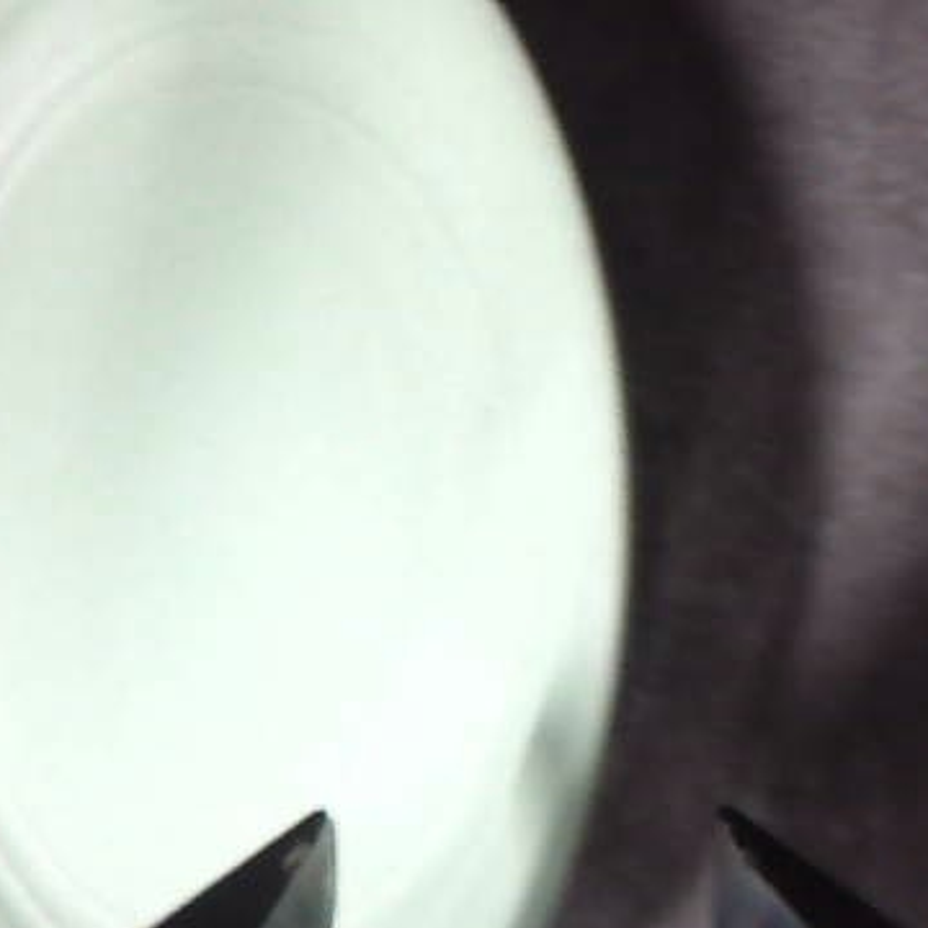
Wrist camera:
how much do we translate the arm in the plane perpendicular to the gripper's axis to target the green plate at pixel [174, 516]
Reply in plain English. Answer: The gripper is lined up with the green plate at pixel [174, 516] once it moves 5.9 centimetres left and 1.7 centimetres up.
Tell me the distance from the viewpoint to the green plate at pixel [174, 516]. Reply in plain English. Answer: The camera is separated from the green plate at pixel [174, 516] by 19.5 centimetres.
